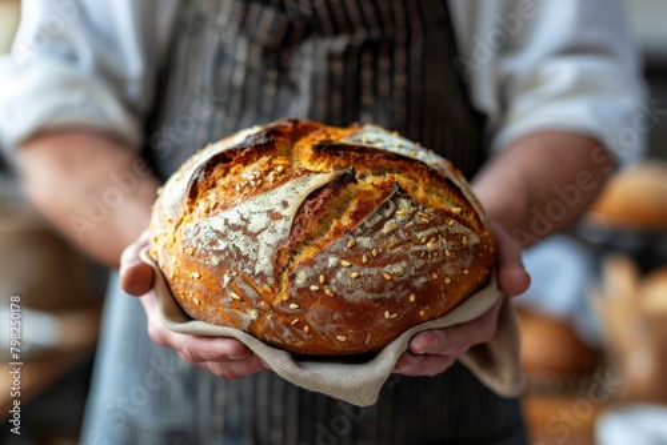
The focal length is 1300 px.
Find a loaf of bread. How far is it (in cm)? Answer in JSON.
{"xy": [320, 237], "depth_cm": 93.7}
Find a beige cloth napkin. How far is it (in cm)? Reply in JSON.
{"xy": [380, 367], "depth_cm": 92.6}
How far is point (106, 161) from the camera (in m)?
1.22
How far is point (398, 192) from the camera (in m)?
0.95
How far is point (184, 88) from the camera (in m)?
1.26
